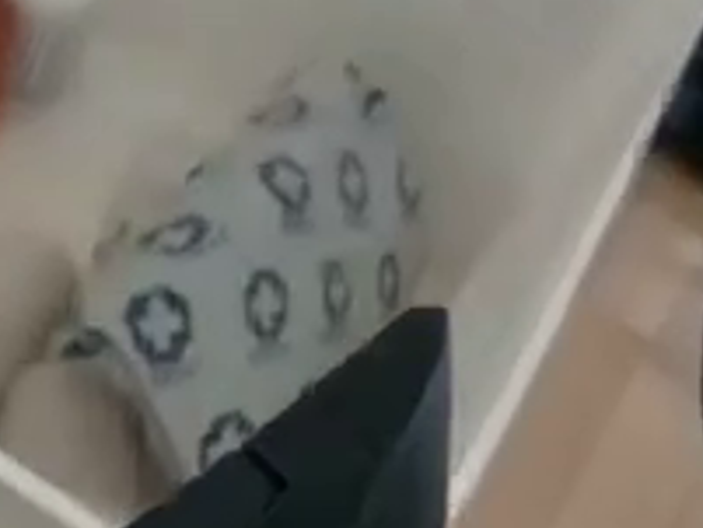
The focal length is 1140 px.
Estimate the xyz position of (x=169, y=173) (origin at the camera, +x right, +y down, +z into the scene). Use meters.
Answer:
(-0.082, -0.042, 0.527)

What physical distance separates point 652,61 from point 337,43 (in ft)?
0.50

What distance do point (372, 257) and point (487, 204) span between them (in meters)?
0.08

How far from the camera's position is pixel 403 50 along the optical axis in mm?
484

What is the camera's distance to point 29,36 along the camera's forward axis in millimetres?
473

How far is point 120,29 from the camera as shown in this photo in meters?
0.54

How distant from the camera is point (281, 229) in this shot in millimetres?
396

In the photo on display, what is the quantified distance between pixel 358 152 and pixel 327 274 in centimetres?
5.6

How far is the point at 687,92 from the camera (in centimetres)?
70.9

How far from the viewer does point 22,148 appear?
0.51 m

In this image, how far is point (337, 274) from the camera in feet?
1.37

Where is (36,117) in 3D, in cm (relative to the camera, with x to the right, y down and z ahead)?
(-13.9, -6.7, 52.0)

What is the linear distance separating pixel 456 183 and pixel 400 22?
74 mm

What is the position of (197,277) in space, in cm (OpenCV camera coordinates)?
(-4.7, 0.4, 36.5)

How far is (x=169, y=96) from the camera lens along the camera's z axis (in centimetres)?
54.7

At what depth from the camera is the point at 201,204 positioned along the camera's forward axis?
0.39 metres

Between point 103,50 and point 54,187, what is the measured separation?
85 mm

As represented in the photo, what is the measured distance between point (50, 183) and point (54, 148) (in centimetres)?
2.1
